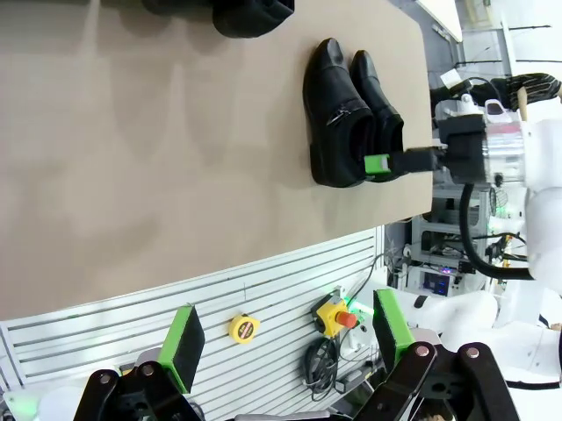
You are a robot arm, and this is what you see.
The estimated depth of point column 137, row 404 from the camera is 3 in.
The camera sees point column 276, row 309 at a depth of 28 in.
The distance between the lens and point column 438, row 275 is 104 in.
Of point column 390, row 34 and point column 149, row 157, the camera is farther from point column 390, row 34.
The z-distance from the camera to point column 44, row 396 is 14 in.
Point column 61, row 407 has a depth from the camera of 14 in.
